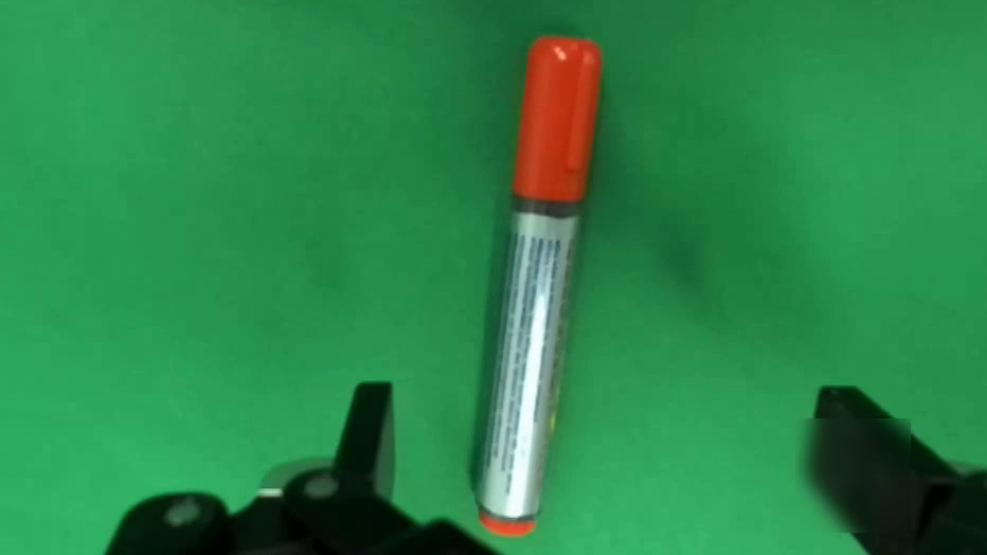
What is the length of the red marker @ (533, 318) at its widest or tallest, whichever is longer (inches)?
5.2 in end to end.
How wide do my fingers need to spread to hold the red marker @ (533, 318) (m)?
About 0.017 m.
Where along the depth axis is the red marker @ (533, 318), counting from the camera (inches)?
Close to 7.7 in.
